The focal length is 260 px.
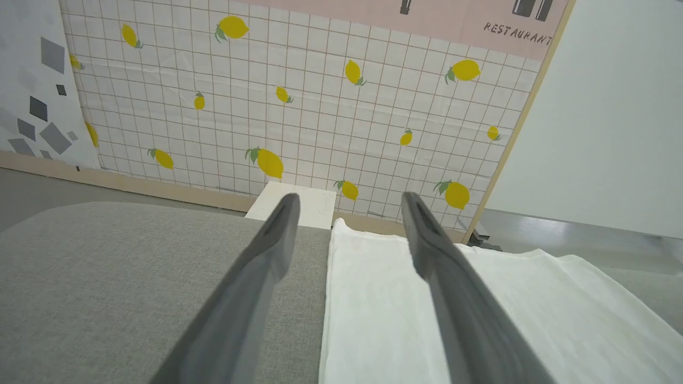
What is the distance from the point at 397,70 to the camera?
67.9cm

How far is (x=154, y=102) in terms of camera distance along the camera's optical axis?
757mm

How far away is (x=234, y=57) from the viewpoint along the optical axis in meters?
0.689

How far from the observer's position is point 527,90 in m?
0.676

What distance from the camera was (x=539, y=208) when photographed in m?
1.046

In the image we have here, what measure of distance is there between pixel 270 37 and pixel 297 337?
27.12 inches

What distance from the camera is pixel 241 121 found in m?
0.768

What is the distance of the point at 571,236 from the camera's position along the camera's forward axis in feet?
3.583

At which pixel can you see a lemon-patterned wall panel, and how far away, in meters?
[320, 106], 0.734 meters

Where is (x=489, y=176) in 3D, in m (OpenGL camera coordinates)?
(0.456, 0.018, -0.791)

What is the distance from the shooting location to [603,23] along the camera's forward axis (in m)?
0.747

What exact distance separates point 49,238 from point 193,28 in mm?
613

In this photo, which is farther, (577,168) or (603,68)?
(577,168)

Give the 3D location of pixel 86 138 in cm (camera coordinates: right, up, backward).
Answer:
(-81.5, 14.0, -82.3)

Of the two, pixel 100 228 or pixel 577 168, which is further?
pixel 577 168

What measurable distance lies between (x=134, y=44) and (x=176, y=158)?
0.334 m

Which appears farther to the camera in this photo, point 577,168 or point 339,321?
point 577,168

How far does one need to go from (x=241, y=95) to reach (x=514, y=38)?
717mm
